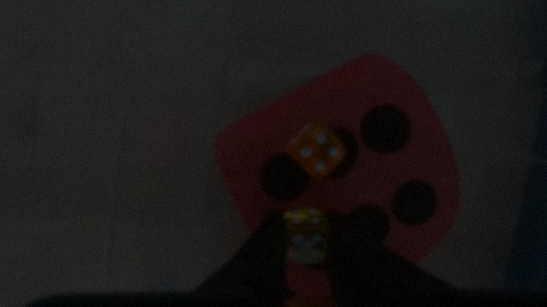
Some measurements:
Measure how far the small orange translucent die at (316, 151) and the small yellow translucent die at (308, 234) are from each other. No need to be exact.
1 inch
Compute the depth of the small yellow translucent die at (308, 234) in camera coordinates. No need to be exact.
Roughly 4 inches.
